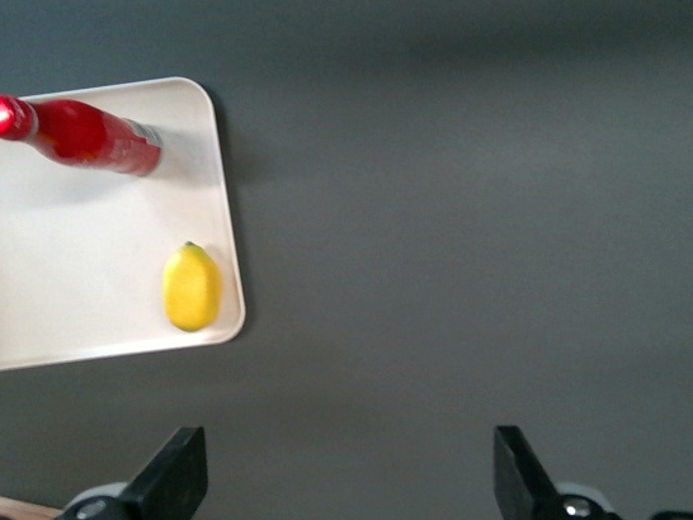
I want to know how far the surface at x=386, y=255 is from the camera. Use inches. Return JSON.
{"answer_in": 19.6}

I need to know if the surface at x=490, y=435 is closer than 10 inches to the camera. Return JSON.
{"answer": false}

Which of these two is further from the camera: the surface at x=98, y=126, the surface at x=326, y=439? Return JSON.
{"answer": "surface at x=326, y=439"}

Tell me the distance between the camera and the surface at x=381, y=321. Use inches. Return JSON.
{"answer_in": 19.9}

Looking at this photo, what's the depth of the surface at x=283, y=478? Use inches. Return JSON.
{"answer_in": 20.7}

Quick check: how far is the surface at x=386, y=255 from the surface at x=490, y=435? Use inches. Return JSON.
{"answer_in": 8.8}

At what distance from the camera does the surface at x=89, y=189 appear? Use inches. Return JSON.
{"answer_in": 19.9}

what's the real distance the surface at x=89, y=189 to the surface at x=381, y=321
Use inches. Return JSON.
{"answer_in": 12.7}

